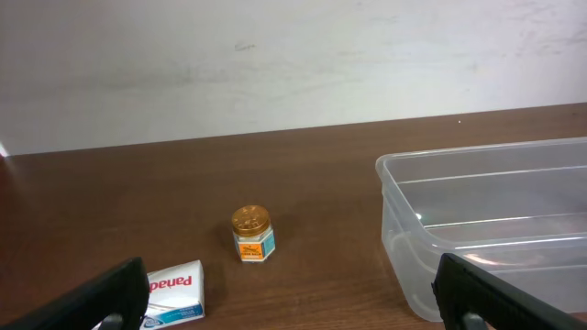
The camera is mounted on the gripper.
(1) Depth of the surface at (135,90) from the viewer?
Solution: 56.7 cm.
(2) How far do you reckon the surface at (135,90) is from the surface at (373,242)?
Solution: 51.3 cm.
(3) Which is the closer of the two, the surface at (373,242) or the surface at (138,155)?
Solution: The surface at (373,242).
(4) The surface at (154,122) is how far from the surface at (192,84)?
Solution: 11.3 cm.
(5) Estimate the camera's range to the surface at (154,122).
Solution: 59.8 cm.
